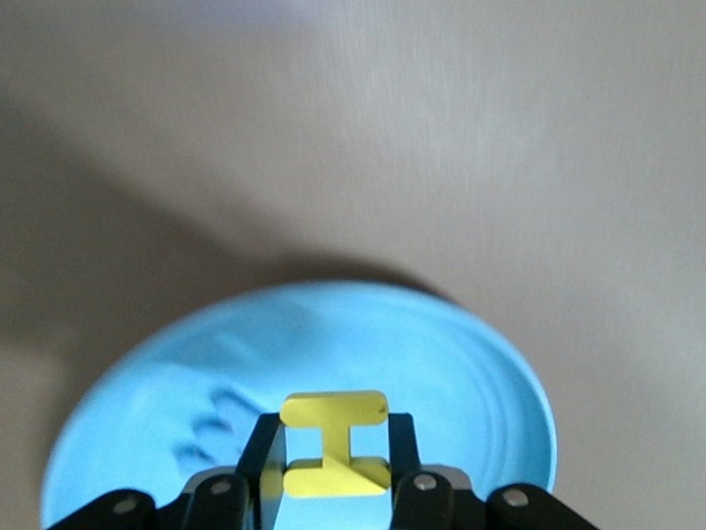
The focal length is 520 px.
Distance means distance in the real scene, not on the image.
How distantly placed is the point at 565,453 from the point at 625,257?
102 millimetres

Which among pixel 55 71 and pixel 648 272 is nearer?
pixel 55 71

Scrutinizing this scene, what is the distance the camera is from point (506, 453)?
0.755 feet

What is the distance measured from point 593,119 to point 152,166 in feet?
0.507

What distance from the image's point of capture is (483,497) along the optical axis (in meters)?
0.240

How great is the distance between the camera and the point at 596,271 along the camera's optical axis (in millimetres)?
211

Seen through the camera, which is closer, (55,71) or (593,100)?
(55,71)

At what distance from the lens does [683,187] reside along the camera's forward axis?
203mm

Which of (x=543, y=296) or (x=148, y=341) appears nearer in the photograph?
(x=148, y=341)

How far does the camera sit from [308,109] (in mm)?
168

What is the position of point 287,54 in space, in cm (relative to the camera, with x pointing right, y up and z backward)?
(-2.0, 6.5, -16.0)

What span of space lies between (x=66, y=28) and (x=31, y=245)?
0.225ft

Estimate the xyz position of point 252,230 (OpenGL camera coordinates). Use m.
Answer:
(-0.034, 0.012, -0.180)

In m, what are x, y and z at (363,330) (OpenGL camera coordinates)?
(0.004, -0.024, -0.195)

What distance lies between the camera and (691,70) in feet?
0.606

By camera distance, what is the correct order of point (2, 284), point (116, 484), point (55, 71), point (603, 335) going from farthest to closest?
point (603, 335)
point (116, 484)
point (2, 284)
point (55, 71)

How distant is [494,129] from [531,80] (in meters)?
0.021

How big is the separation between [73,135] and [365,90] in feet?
0.300

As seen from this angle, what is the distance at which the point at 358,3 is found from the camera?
0.158 metres

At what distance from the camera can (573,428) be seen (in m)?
0.244

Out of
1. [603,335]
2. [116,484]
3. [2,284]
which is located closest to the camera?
[2,284]

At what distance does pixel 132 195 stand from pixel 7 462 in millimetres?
116

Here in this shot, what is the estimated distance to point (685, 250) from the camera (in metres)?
0.215
